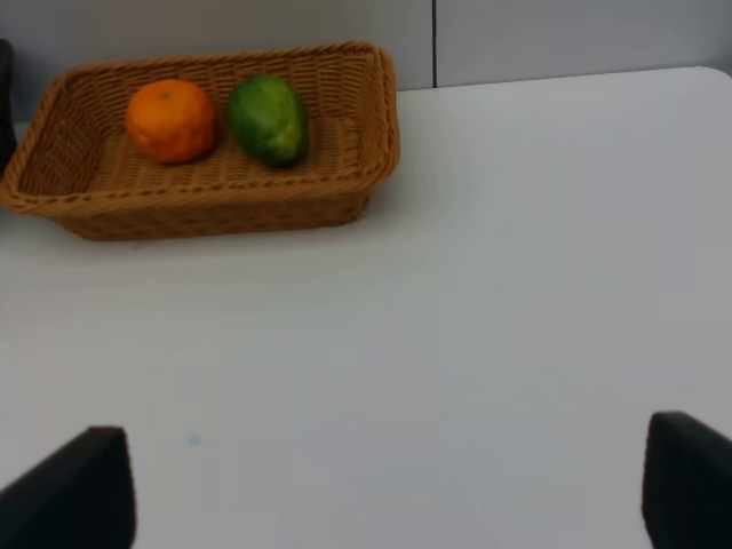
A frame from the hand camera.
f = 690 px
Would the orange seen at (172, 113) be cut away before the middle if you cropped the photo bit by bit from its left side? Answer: yes
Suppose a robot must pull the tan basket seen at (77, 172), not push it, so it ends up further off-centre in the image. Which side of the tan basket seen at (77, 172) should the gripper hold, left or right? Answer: left
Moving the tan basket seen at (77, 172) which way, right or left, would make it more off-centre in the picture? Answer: left
